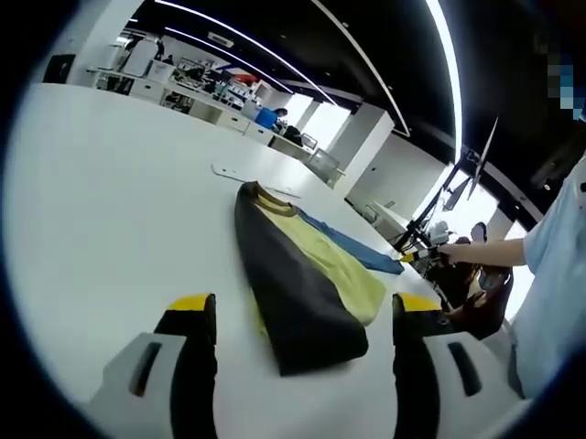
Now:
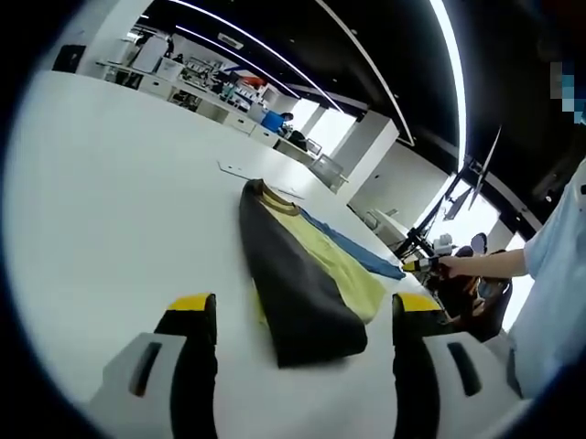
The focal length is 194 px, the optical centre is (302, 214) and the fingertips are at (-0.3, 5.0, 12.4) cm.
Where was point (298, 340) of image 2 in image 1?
[297, 345]
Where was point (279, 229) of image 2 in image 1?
[276, 233]
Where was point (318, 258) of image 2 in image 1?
[316, 260]
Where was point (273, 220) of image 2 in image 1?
[269, 224]
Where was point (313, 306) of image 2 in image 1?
[311, 312]
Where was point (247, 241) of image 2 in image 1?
[243, 246]
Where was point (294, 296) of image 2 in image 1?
[291, 302]
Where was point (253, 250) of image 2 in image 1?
[249, 254]
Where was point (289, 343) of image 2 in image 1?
[288, 349]
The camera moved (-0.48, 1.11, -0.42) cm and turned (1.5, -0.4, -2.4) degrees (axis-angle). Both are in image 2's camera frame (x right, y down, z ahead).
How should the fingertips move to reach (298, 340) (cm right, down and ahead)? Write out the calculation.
Same point in image 1: (297, 345)
Lens distortion: too large to triangulate
Depth by eye ~ 14.9 cm
Right of the camera ~ -0.3 cm
Down from the camera ~ 11.5 cm
Offset = (right, down, depth) - fingertips = (-0.3, 11.5, 14.9) - (-0.3, 5.0, 12.4) = (0.0, 6.5, 2.5) cm
Between the fingers? no
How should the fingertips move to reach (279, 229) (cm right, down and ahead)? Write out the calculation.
Same point in image 1: (276, 233)
Lens distortion: small
With the camera's turn undone = (276, 233) rotated by (-1.5, 0.4, 2.4) degrees = (276, 237)
Parallax in y = 237 - 229 = 8 px, too small to triangulate
Depth by eye ~ 29.1 cm
Right of the camera = (x - centre x) * depth / focal length = (279 - 302) * 29.1 / 194 = -3.5 cm
Down from the camera = (y - centre y) * depth / focal length = (229 - 214) * 29.1 / 194 = 2.2 cm
Offset = (right, down, depth) - fingertips = (-3.5, 2.2, 29.1) - (-0.3, 5.0, 12.4) = (-3.2, -2.8, 16.7) cm
Between the fingers? no
